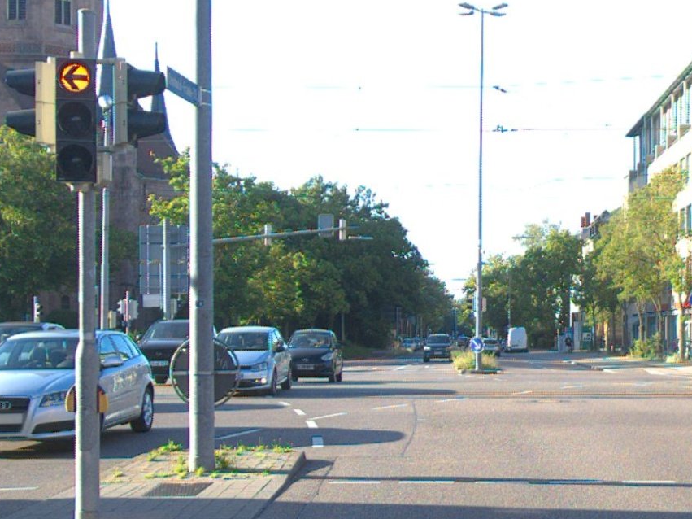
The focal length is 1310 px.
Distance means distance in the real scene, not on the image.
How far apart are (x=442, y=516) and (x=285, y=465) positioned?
3.60 meters

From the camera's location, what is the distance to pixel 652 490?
11.5 metres

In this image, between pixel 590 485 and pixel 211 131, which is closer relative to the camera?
pixel 590 485

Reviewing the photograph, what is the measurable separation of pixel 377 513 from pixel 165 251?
47.9m

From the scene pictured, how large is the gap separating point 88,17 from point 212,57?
3.91 metres

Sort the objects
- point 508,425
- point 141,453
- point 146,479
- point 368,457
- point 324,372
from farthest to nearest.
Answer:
point 324,372, point 508,425, point 141,453, point 368,457, point 146,479

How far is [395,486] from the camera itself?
12.0 meters

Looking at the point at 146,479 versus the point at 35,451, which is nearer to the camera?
the point at 146,479

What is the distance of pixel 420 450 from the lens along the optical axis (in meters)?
15.4

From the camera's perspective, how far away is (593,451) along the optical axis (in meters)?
14.7

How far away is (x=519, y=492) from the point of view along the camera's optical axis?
11.5m

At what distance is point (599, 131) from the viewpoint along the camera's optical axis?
28.5 meters

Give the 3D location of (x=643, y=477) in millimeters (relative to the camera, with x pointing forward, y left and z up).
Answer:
(12375, -2855, -2005)

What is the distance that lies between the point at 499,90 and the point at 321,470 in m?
16.9

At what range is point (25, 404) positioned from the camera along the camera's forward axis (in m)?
16.2

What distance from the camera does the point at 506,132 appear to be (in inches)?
1191

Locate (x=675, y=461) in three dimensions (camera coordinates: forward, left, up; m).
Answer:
(13.71, -3.51, -2.06)

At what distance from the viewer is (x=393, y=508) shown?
34.7 feet

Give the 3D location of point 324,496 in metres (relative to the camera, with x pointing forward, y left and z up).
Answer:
(11.52, 0.19, -1.97)

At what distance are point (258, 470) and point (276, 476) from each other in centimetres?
48

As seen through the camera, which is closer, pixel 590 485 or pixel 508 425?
pixel 590 485

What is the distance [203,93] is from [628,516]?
19.5 feet

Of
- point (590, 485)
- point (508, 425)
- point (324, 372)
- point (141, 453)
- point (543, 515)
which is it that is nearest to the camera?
point (543, 515)
